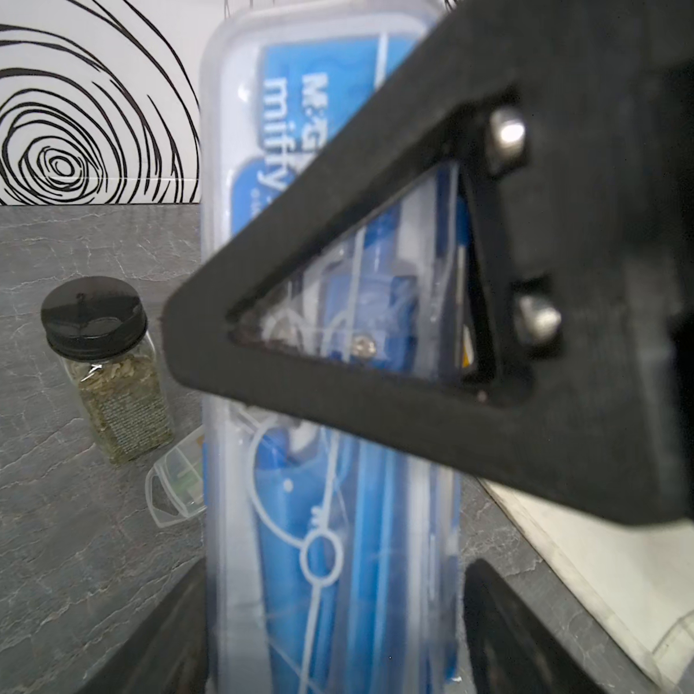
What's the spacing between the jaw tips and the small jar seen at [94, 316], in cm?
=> 15.8 centimetres
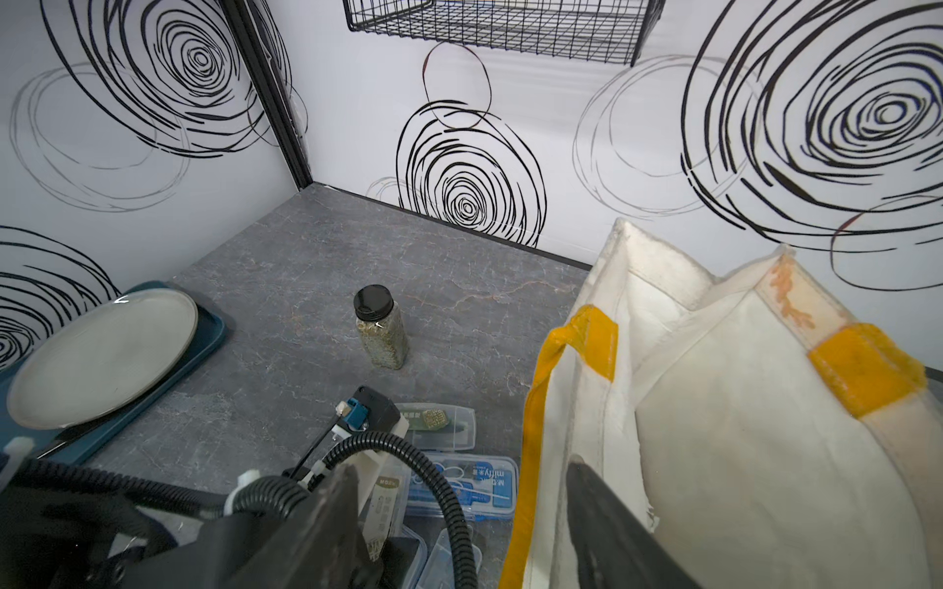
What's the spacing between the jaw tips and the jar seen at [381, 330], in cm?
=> 29.1 centimetres
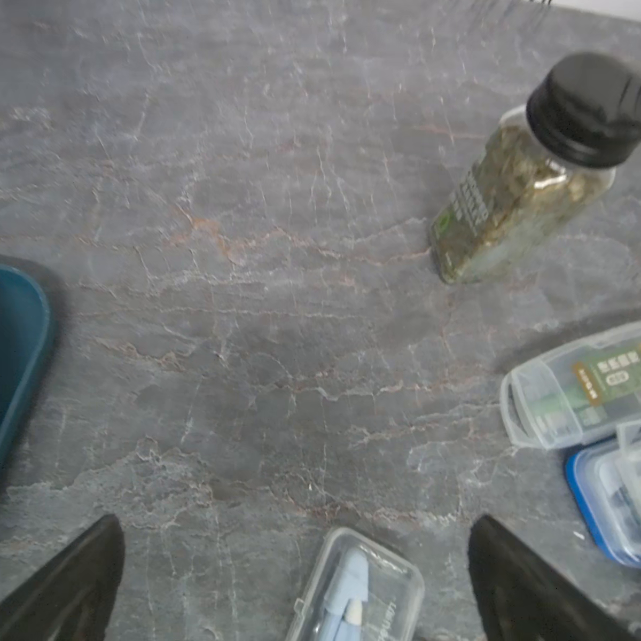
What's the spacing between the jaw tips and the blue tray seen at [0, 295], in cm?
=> 19.6 centimetres
